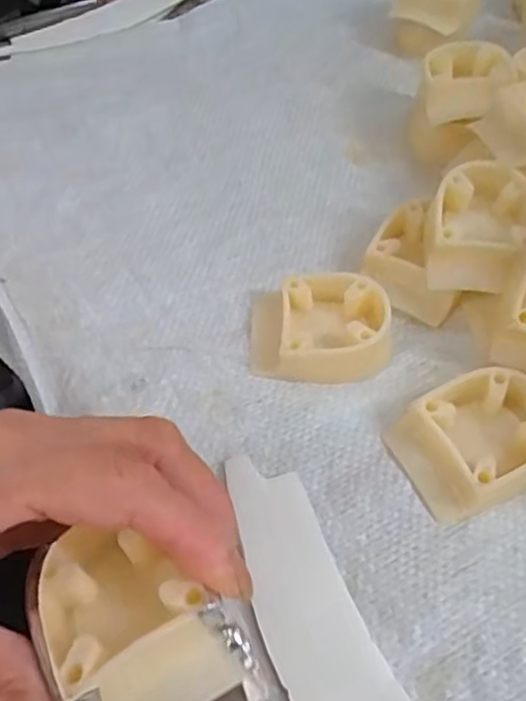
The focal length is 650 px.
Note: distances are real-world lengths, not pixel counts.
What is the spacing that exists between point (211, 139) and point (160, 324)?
0.139 m

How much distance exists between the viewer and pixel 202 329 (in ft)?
0.989

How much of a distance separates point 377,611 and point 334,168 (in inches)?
9.48

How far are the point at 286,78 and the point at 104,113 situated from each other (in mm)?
120

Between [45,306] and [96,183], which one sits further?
[96,183]

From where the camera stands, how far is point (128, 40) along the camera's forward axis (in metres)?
0.442

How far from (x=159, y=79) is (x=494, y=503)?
324 mm

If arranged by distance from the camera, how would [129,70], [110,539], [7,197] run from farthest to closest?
[129,70]
[7,197]
[110,539]

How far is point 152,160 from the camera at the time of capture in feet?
1.215

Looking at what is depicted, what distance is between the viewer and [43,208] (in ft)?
1.121

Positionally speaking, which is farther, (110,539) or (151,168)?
(151,168)

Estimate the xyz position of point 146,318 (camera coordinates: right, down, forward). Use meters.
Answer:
(-0.054, -0.015, 0.304)

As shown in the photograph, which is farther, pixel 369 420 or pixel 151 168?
pixel 151 168

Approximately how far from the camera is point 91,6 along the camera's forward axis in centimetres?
47.1

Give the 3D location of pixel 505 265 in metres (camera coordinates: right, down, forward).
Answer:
(0.106, -0.037, 0.286)

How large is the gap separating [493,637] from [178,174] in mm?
275

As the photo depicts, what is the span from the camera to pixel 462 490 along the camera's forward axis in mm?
247

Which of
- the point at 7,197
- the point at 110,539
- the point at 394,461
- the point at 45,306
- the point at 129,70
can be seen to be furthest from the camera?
the point at 129,70

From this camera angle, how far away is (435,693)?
0.216 meters

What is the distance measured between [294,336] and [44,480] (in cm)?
14.5

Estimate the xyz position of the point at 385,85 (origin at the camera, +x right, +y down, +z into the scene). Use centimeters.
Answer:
(7.8, -16.8, 41.5)

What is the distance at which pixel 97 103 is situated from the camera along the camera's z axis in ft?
1.289

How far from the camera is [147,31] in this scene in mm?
452
